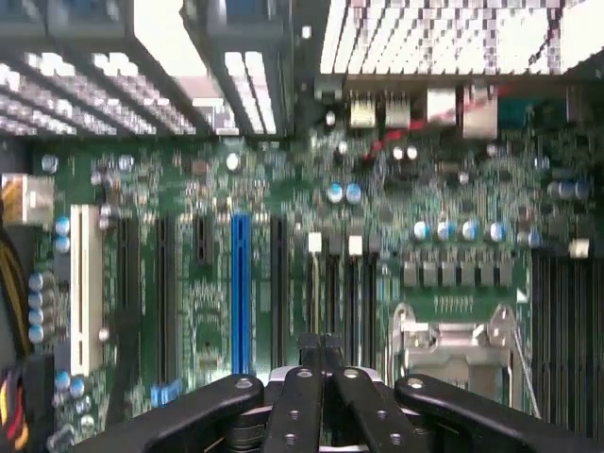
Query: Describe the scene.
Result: A green circuit board crowded with slots, capacitors and connectors fills most of the view inside what looks like a computer case. A silver metal socket sits at the lower right, and bright perforated metal panels run along the top. A black gripper reaches in from the bottom edge.
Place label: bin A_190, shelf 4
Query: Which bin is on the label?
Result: A_190
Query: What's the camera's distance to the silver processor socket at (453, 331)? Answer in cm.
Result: 20.1
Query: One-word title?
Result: Motherboard
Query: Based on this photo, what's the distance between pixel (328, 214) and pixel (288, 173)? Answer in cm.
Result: 3.2
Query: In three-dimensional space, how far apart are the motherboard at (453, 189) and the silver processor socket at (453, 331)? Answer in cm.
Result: 7.8
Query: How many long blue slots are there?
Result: Just one
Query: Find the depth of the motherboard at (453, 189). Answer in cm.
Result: 20.4
